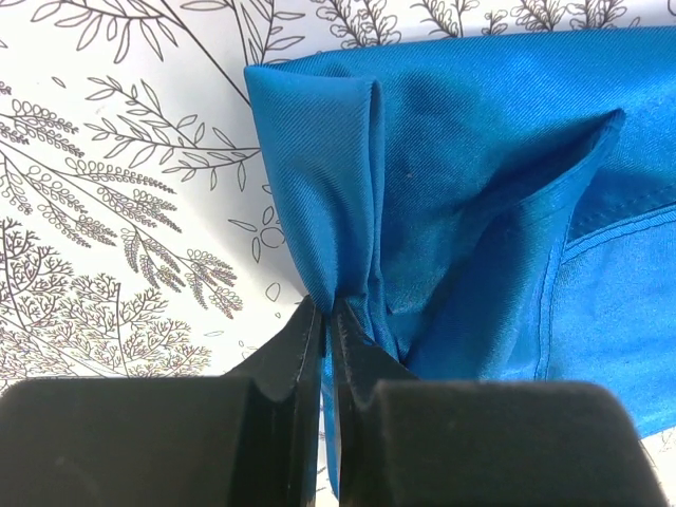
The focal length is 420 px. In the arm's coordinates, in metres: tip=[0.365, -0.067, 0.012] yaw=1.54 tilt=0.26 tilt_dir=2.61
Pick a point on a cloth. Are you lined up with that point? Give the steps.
Cloth: at (482, 194)
Where the gripper would land: (324, 300)
Offset right in the picture: about 0.049 m
Offset up in the picture: about 0.044 m
Picture right, in the arm's axes = (cos(yaw), sin(yaw)) = (cos(1.54), sin(1.54)) = (0.031, 1.000)
Picture up, in the arm's axes = (-sin(yaw), cos(yaw)) = (-1.000, 0.031)
Move = offset right * picture right + offset up * picture up = 0.049 * (0.031, 1.000) + 0.044 * (-1.000, 0.031) = (-0.042, 0.050) m
New position = tip + move = (0.365, -0.067) + (-0.042, 0.050) = (0.323, -0.017) m
Distance to move = sqrt((-0.042)^2 + 0.050^2) = 0.065 m
Lined up (within 0.02 m)? 0.065 >= 0.02, so no
